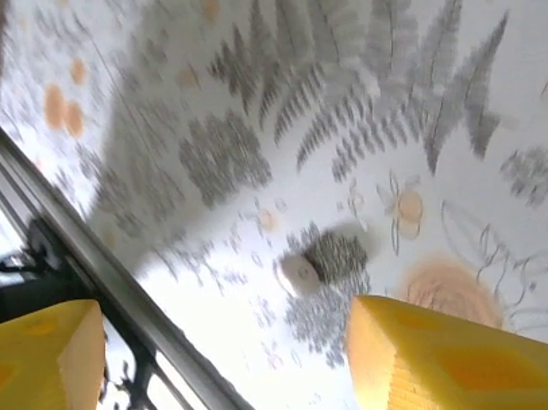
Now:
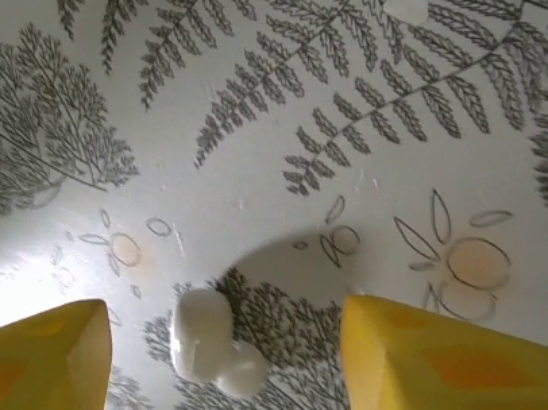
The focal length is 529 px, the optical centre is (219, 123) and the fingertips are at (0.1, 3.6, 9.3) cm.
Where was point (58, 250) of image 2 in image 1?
[234, 224]
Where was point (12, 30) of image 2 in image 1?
[222, 113]
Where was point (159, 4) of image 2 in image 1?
[282, 97]
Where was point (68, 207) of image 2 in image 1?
[240, 199]
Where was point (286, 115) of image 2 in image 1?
[331, 142]
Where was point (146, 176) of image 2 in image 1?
[275, 178]
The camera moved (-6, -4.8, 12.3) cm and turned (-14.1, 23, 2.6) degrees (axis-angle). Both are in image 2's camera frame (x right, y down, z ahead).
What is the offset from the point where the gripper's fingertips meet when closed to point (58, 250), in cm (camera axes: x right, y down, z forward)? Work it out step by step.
Match in image 1: (234, 224)
Lens distortion: small
Corrected for the turn = (234, 224) rotated by (14.1, -23, -2.6) degrees = (14, 98)
Disparity in y = 98 - 250 = -152 px
Pixels from centre = 98 - 123 = -25 px
Depth = (focal length · move down - pixels from centre · move ahead) / disparity = (529 · (-4.8) - (-25) · 12.3) / (-152) = (-2539.2 - (-307.5)) / (-152) = -2231.7 / (-152) = 14.7 cm
Right of the camera = (x - centre x) · depth / focal length = (58 - 219) · 14.7 / 529 = -4.5 cm
Down from the camera = (y - centre y) · depth / focal length = (250 - 123) · 14.7 / 529 = 3.5 cm
Offset = (right, down, depth) - fingertips = (-4.5, 3.5, 14.7) - (0.1, 3.6, 9.3) = (-4.6, -0.1, 5.4) cm
Is that point where the fingertips would close? no
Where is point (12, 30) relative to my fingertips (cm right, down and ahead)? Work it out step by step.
Match in image 1: (222, 113)
Lens distortion: small
Corrected for the turn = (222, 113) rotated by (14.1, -23, -2.6) degrees = (-11, -24)
Disparity in y = -24 - 30 = -54 px
Pixels from centre = -24 - 123 = -147 px
Depth = (focal length · move down - pixels from centre · move ahead) / disparity = (529 · (-4.8) - (-147) · 12.3) / (-54) = (-2539.2 - (-1808.1)) / (-54) = -731.1 / (-54) = 13.5 cm
Right of the camera = (x - centre x) · depth / focal length = (12 - 219) · 13.5 / 529 = -5.3 cm
Down from the camera = (y - centre y) · depth / focal length = (30 - 123) · 13.5 / 529 = -2.4 cm
Offset = (right, down, depth) - fingertips = (-5.3, -2.4, 13.5) - (0.1, 3.6, 9.3) = (-5.4, -6.0, 4.2) cm
Is that point where the fingertips would close? no
